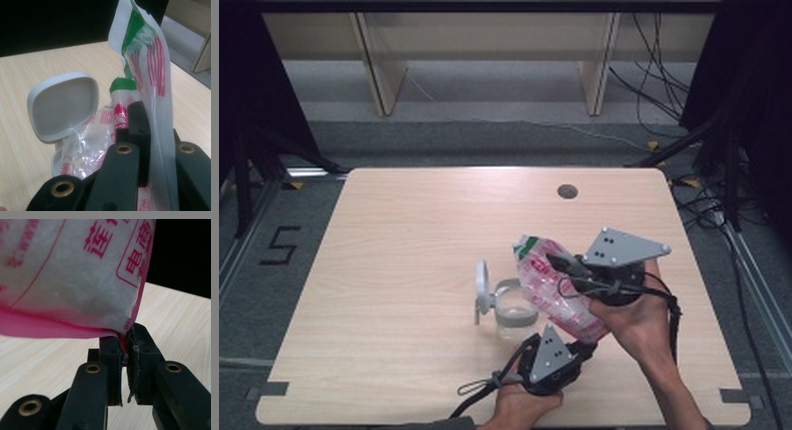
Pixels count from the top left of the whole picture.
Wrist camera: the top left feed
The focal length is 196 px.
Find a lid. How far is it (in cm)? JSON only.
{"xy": [62, 105], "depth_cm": 19.7}
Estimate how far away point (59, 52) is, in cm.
53.7
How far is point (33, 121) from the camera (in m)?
0.183
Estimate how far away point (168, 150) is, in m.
0.073
